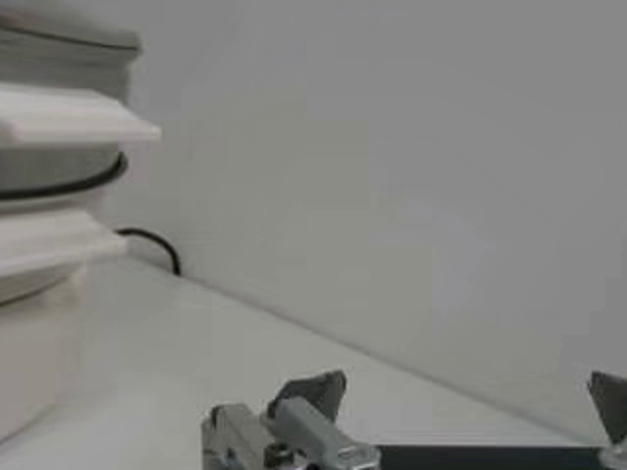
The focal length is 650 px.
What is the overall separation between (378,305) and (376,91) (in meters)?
0.188

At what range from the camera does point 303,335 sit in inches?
23.70

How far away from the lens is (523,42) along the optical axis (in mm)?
480

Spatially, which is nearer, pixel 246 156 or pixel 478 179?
pixel 478 179

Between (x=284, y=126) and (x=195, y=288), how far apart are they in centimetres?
18.0

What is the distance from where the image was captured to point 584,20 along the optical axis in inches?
17.85

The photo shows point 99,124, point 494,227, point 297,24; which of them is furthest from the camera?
point 297,24

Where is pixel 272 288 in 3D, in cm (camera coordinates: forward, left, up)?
(62.9, 3.6, -5.0)

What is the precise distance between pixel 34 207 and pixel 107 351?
213 mm

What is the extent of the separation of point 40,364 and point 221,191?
0.295 metres

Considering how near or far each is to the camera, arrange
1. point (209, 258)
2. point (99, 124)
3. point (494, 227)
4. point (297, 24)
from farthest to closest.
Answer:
point (209, 258) → point (297, 24) → point (494, 227) → point (99, 124)

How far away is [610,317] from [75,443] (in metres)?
0.378

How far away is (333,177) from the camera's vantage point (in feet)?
1.904

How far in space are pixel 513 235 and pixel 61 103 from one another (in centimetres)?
34.3

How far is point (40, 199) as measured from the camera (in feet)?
1.051

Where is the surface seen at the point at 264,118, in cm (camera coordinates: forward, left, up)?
(60.7, 4.2, 10.6)

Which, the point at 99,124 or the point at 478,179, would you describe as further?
the point at 478,179

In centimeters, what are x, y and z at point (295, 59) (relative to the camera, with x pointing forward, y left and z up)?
(58.5, 1.4, 15.5)

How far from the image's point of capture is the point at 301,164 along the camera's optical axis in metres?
0.594

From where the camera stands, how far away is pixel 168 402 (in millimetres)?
460

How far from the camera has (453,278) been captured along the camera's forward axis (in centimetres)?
53.8

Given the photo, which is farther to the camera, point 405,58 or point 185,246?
point 185,246

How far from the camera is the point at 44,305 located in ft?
1.187
